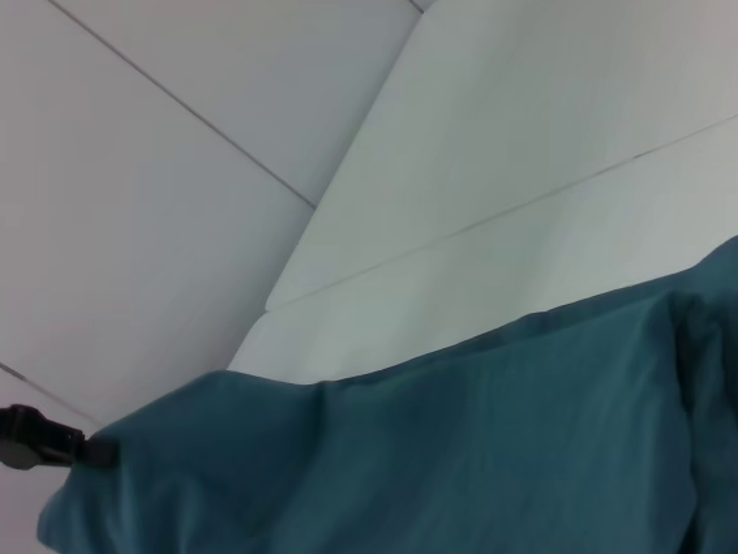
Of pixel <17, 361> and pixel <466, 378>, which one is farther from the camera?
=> Pixel <17, 361>
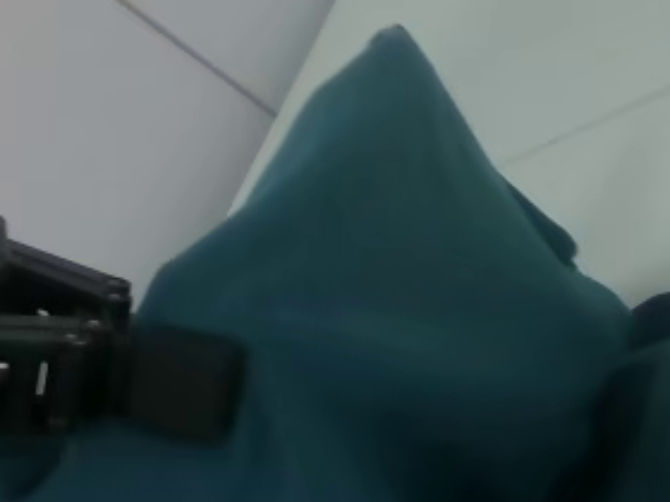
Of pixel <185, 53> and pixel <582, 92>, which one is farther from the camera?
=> Pixel <185, 53>
